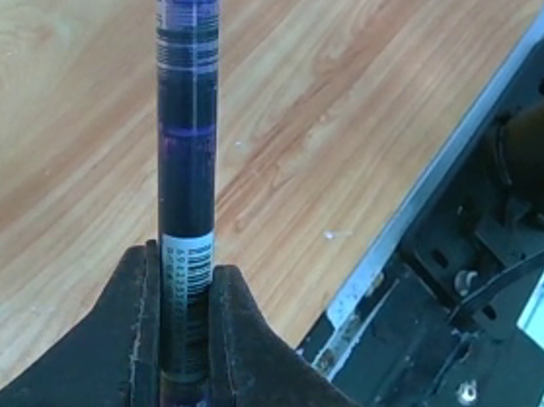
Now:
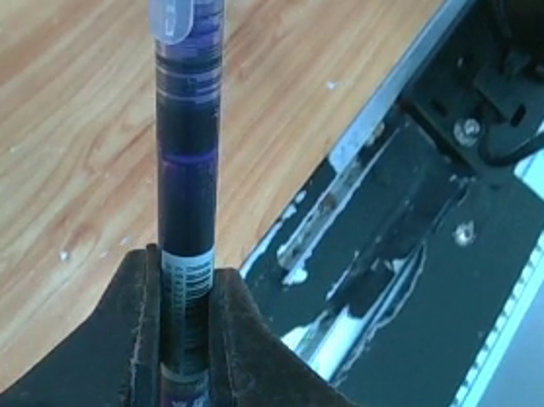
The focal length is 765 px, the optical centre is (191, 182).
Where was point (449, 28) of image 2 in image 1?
[448, 173]
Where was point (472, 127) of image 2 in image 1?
[473, 278]
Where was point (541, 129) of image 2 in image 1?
[542, 276]
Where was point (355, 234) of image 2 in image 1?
[355, 392]
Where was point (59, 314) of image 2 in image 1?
out of view
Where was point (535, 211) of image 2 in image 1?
[539, 365]
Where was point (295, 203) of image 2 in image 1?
hidden
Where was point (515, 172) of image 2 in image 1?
[518, 324]
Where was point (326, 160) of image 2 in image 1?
[324, 316]
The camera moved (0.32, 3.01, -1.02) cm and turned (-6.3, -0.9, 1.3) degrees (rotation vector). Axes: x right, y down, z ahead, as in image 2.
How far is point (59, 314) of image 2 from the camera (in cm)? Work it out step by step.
Same point in image 1: out of view, so can't triangulate
Estimated depth ≈ 28.6 cm
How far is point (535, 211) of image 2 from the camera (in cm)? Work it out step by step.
Same point in image 1: (539, 365)
Lens distortion: small
With the camera's turn undone = (539, 365) rotated by (6.3, 0.9, -1.3) degrees = (550, 271)
Shift in y = 271 - 211 = 60 px
Pixels from centre = 271 - 182 = 89 px
Depth = (focal length × move down - pixels from centre × move ahead) / shift = (765 × 3.01 - 89 × (-1.02)) / 60 = (2302.65 - (-90.78)) / 60 = 2393.43 / 60 = 39.9 cm
